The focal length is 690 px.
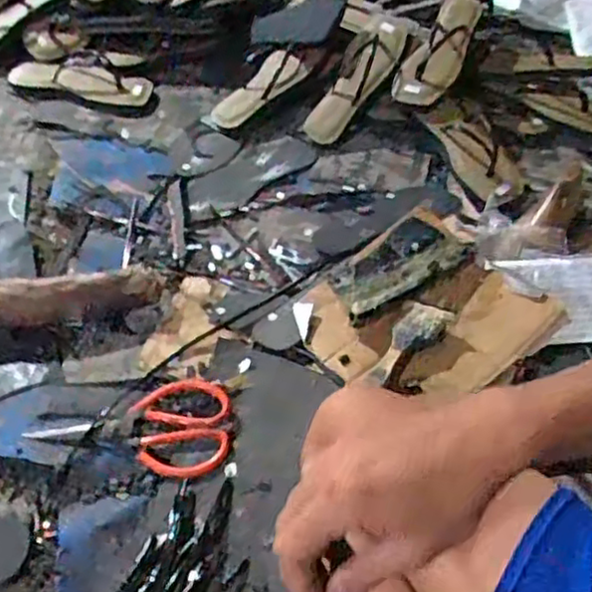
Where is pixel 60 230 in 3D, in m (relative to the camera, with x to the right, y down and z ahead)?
(-0.315, -0.085, 0.974)

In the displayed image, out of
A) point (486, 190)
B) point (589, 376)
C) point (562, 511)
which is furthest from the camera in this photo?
point (486, 190)

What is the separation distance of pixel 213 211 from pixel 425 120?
341mm

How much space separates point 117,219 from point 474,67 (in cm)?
58.0

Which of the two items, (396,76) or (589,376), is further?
(396,76)

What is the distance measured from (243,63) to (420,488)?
0.99 meters

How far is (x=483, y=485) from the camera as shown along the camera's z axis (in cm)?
32.0

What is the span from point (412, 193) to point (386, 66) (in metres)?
0.20

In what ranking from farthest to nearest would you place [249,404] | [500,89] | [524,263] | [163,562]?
1. [500,89]
2. [524,263]
3. [249,404]
4. [163,562]

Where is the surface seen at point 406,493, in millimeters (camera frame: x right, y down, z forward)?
(51, 91, 308)

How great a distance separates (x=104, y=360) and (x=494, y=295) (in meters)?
0.45

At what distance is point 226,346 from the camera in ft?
2.68

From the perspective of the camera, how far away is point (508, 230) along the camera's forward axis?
0.92 metres

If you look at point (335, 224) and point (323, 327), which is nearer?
point (323, 327)

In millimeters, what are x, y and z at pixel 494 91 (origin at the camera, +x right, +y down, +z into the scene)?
(307, -312, 1088)

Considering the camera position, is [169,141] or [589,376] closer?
[589,376]

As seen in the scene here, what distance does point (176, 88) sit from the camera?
1.20 metres

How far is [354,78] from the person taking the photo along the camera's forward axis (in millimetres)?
1097

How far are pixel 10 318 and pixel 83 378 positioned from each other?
107mm

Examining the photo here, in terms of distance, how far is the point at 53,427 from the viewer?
2.442ft

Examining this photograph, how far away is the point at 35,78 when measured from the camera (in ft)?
4.03

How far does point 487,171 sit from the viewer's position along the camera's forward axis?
978 mm

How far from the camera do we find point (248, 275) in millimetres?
915
